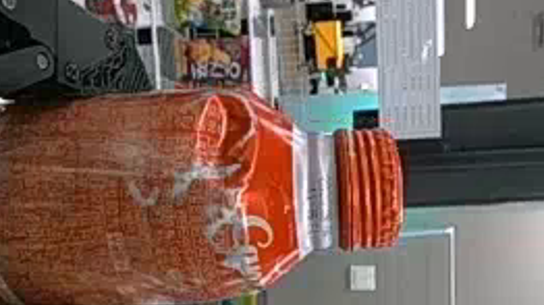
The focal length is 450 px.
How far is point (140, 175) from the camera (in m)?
0.122
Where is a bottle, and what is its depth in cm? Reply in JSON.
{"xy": [115, 200], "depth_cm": 12.3}
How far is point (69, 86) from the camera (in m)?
0.132
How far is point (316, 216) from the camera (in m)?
0.143
